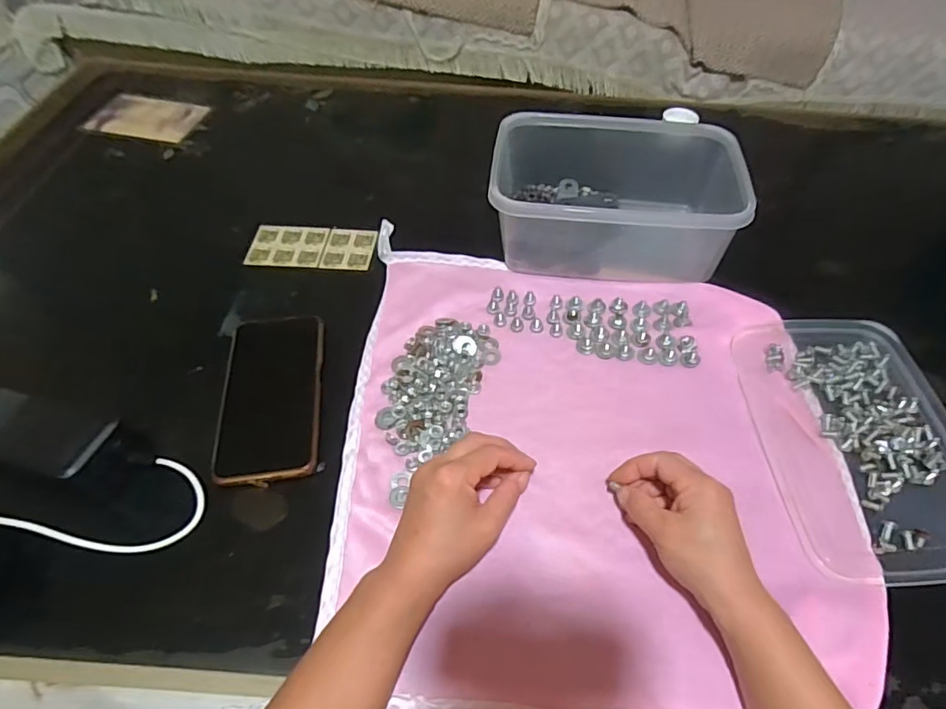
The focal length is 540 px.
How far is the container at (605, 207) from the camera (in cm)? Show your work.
Opposite edges: (488, 190), (755, 207)
Physical size ≈ 28.3 cm
Size in the image = √((755 − 488)² + (207 − 190)²) = 268 px
Depth = focal length × physical size ÷ size in the image = 540 × 28.3 ÷ 268 = 57.0 cm
